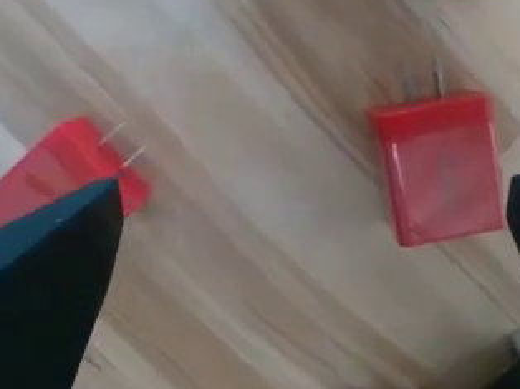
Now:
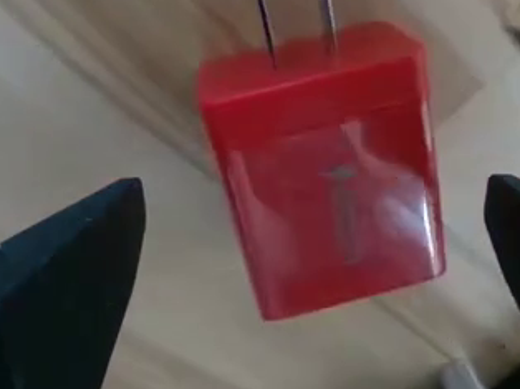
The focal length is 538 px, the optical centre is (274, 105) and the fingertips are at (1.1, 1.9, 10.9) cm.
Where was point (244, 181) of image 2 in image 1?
[395, 158]
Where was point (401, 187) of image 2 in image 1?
[479, 171]
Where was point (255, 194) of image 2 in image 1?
[400, 165]
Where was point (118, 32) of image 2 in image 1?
[325, 87]
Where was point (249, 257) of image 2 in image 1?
[394, 203]
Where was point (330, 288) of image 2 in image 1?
[439, 229]
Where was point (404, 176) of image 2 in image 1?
[481, 164]
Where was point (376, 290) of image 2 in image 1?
[467, 233]
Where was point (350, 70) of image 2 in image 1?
[450, 103]
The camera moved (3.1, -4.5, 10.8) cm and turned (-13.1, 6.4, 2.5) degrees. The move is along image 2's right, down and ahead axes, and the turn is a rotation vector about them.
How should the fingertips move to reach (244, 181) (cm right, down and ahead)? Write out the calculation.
In image 1: (395, 158)
Lens distortion: small
With the camera's turn undone = (395, 158) rotated by (13.1, -6.4, -2.5) degrees = (333, 31)
Disparity in y = 31 − 181 = -150 px
Pixels from centre = 31 − 105 = -74 px
Depth = (focal length × move down − pixels from centre × move ahead) / disparity = (538 × (-4.5) − (-74) × 10.8) / (-150) = (-2421 − (-799.2)) / (-150) = -1621.8 / (-150) = 10.8 cm
Right of the camera = (x − centre x) × depth / focal length = (244 − 274) × 10.8 / 538 = -0.6 cm
Down from the camera = (y − centre y) × depth / focal length = (181 − 105) × 10.8 / 538 = 1.5 cm
Offset = (right, down, depth) − fingertips = (-0.6, 1.5, 10.8) − (1.1, 1.9, 10.9) = (-1.7, -0.4, -0.1) cm
Is that point where the fingertips would close? yes
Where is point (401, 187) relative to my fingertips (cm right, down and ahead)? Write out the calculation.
In image 1: (479, 171)
Lens distortion: small
With the camera's turn undone = (479, 171) rotated by (13.1, -6.4, -2.5) degrees = (412, 40)
Disparity in y = 40 − 187 = -147 px
Pixels from centre = 40 − 105 = -65 px
Depth = (focal length × move down − pixels from centre × move ahead) / disparity = (538 × (-4.5) − (-65) × 10.8) / (-147) = (-2421 − (-702)) / (-147) = -1719 / (-147) = 11.7 cm
Right of the camera = (x − centre x) × depth / focal length = (401 − 274) × 11.7 / 538 = 2.8 cm
Down from the camera = (y − centre y) × depth / focal length = (187 − 105) × 11.7 / 538 = 1.8 cm
Offset = (right, down, depth) − fingertips = (2.8, 1.8, 11.7) − (1.1, 1.9, 10.9) = (1.7, -0.1, 0.8) cm
Is that point where the fingertips would close? maybe
